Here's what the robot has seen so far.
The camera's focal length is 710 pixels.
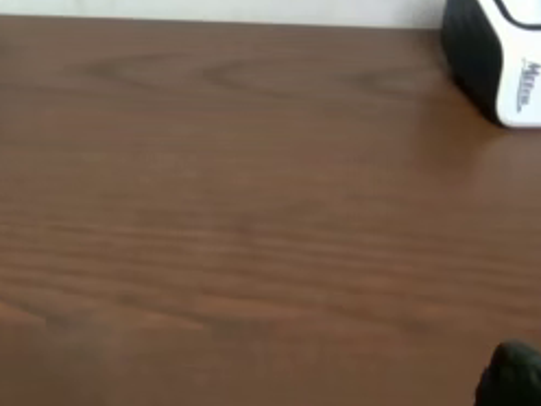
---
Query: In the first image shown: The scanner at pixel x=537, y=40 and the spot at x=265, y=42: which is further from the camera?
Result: the spot at x=265, y=42
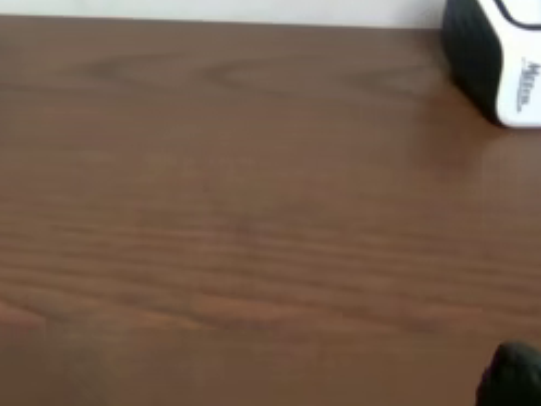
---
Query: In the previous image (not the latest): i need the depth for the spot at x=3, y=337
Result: 30.4 cm
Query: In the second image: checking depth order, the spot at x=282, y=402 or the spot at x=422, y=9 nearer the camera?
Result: the spot at x=282, y=402
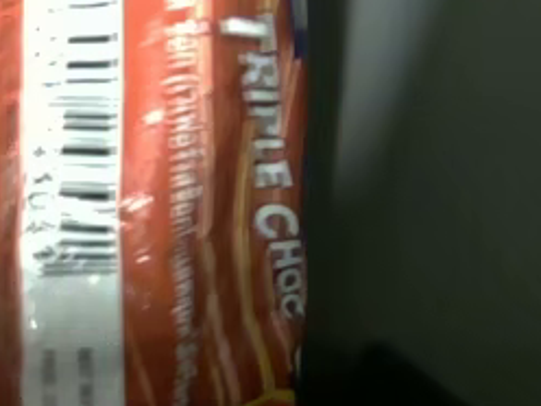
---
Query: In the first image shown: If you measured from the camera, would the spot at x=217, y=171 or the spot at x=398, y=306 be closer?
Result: the spot at x=398, y=306
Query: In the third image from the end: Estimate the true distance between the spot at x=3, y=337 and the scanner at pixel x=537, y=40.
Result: 37.1 cm
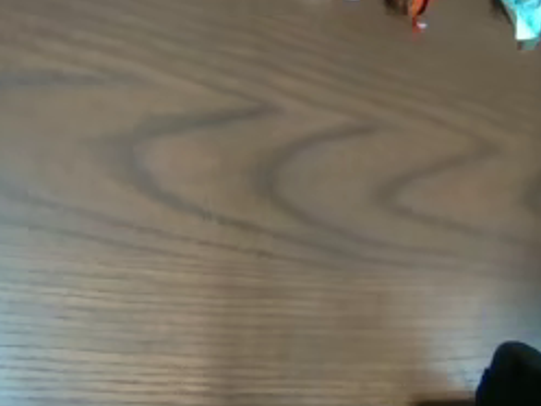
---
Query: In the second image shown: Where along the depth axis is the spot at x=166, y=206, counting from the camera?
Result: 39.3 cm
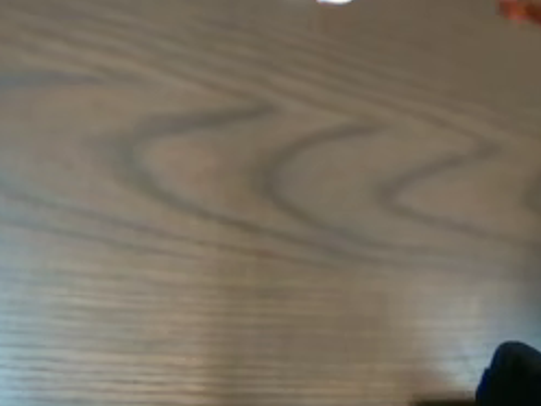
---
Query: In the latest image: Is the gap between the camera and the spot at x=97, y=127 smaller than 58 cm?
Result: yes
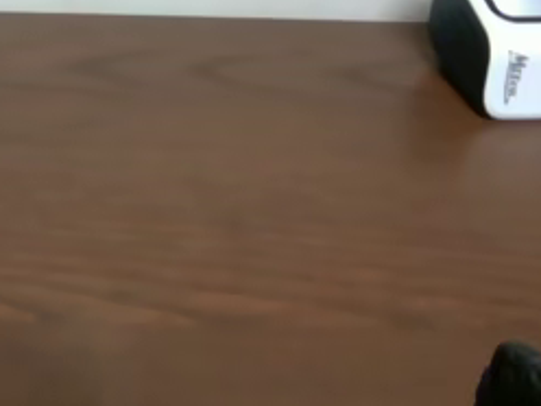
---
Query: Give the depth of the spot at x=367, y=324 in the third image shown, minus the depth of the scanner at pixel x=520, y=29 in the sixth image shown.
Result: -36.6 cm
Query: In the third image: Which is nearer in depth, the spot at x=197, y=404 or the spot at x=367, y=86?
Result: the spot at x=197, y=404
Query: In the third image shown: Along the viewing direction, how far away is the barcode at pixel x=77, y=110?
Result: 6.3 cm
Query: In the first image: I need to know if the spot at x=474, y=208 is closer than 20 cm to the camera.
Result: no
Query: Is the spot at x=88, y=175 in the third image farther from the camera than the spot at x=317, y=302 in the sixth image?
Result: no
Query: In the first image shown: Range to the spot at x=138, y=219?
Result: 38.1 cm
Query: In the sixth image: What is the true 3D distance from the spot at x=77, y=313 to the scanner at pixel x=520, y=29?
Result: 32.6 cm
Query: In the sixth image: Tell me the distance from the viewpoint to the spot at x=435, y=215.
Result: 41.2 cm
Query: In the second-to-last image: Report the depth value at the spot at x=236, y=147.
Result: 43.2 cm
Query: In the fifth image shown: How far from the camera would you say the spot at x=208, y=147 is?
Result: 42.1 cm
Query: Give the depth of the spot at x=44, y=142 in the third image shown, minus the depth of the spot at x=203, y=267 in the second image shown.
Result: -29.7 cm
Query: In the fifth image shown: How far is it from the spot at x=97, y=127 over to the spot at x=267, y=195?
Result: 12.3 cm
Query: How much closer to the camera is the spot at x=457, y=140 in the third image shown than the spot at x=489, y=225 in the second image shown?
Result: 31.4 cm
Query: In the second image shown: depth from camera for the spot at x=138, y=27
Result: 57.2 cm
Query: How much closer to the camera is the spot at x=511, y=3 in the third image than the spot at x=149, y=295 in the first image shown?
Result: 23.6 cm
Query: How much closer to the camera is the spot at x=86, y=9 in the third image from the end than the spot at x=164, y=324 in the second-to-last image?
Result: 6.9 cm
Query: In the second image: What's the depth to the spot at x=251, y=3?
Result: 59.5 cm
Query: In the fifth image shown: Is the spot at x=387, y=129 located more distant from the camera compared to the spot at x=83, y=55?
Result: yes
